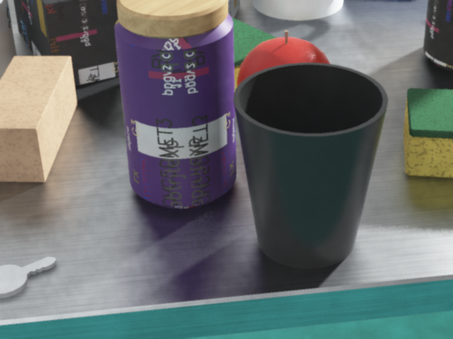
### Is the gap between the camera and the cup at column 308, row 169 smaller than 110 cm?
Yes.

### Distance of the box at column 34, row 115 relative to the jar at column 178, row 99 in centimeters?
13.0 cm.

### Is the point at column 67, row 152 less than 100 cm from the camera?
Yes.

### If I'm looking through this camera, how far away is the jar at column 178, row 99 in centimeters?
56.5 cm.

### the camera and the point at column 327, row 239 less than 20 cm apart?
No.

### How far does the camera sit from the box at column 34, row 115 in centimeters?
64.1 cm.

